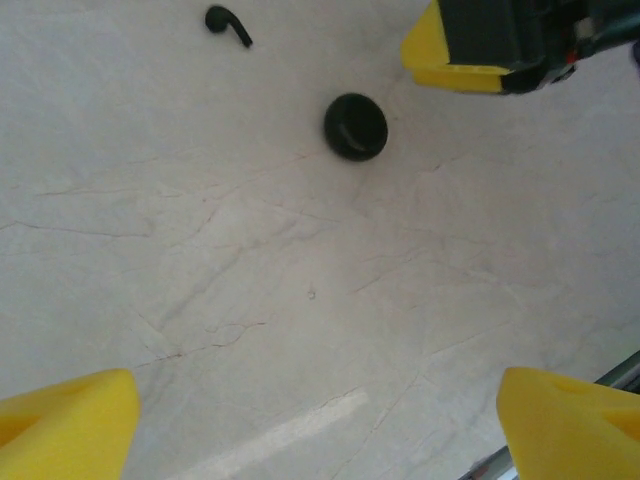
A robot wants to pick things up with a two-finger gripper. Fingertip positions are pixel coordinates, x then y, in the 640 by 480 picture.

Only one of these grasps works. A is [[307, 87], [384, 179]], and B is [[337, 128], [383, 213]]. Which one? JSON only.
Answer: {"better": "A", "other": "finger_hits_object"}

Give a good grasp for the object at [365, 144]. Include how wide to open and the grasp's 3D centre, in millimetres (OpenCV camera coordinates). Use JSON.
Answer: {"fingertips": [[323, 90], [377, 171]], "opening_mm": 70, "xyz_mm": [27, -80, 287]}

